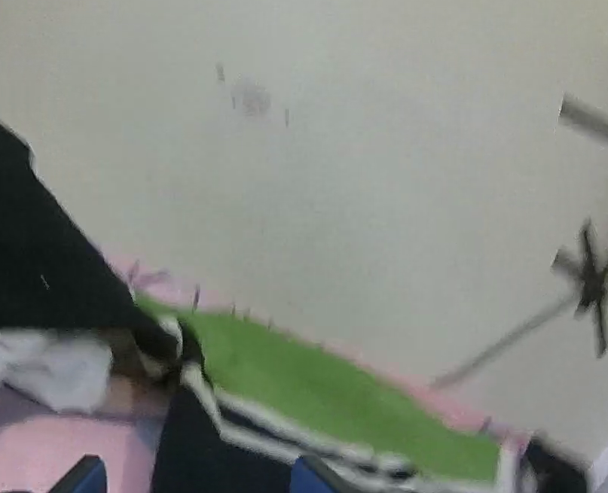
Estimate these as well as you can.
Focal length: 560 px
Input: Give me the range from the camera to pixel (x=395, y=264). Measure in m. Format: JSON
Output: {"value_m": 0.637}
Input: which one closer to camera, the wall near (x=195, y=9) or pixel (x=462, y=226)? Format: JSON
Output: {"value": "wall near (x=195, y=9)"}
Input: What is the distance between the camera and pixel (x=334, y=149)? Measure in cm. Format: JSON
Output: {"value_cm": 58.4}
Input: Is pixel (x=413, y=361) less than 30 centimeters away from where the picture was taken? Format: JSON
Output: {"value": false}
